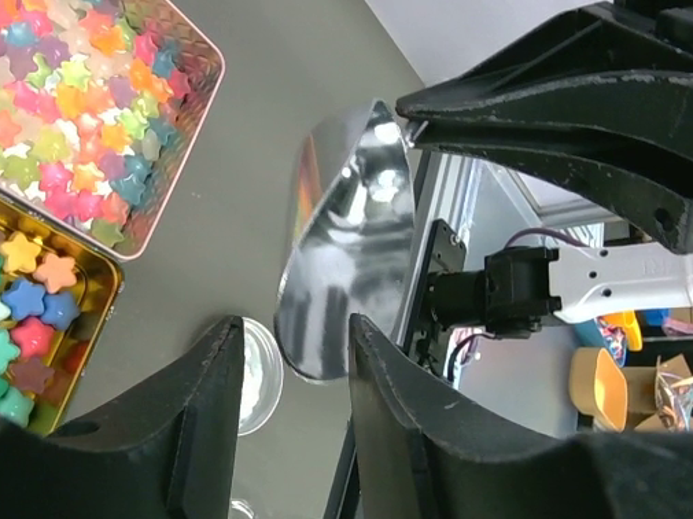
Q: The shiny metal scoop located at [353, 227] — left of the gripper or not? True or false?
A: false
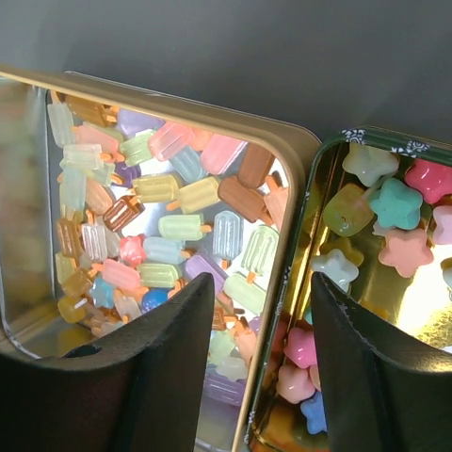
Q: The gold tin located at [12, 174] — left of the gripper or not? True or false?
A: true
